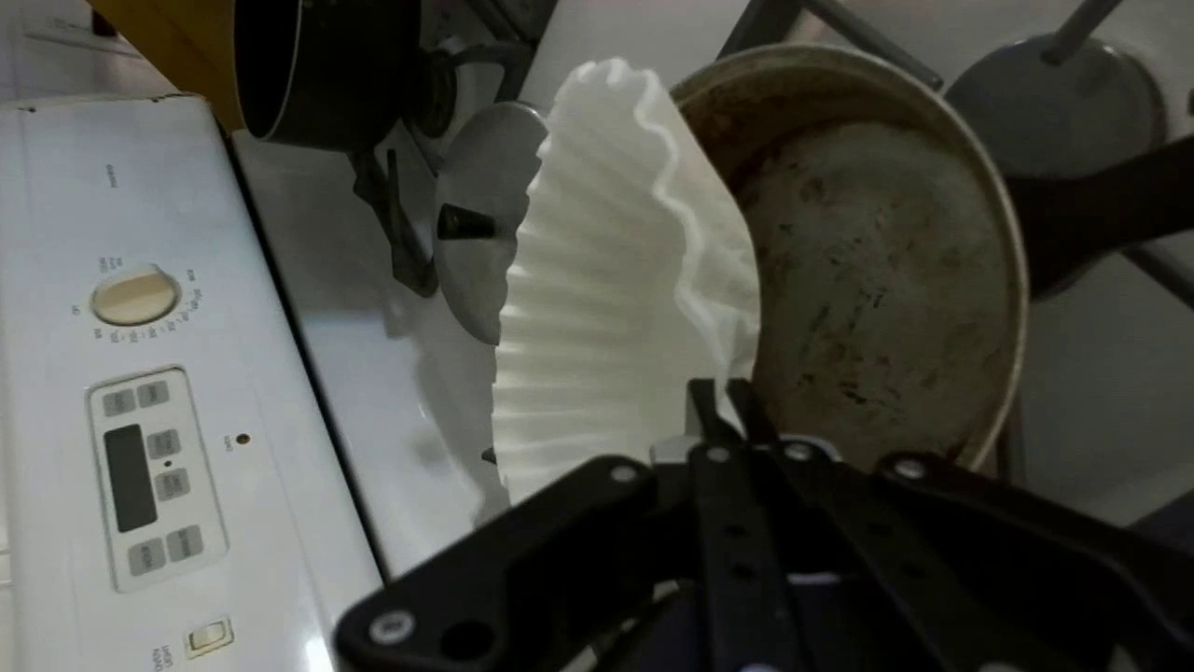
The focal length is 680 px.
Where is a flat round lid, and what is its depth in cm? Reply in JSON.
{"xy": [491, 196], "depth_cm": 44.4}
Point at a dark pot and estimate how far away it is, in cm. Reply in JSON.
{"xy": [337, 75], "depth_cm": 46.3}
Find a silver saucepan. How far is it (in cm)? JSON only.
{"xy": [895, 280], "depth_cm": 23.9}
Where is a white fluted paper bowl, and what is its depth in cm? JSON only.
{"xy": [597, 308], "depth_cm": 21.9}
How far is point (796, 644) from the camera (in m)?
0.074
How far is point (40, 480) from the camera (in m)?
0.393
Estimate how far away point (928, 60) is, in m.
0.271
